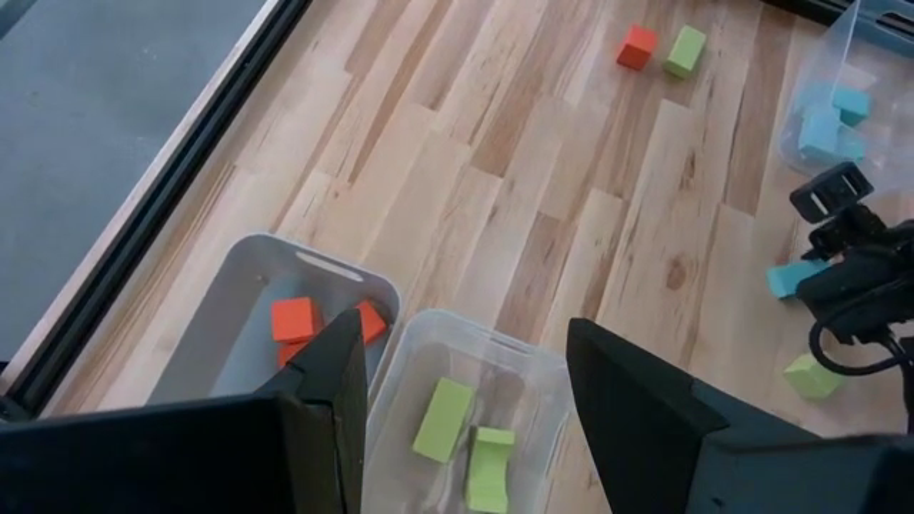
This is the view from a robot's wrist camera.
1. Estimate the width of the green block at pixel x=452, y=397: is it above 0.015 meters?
Yes.
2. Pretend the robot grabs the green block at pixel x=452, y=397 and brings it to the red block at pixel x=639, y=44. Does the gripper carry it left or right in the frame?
Right.
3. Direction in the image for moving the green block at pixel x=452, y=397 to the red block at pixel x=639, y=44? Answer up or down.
Up.
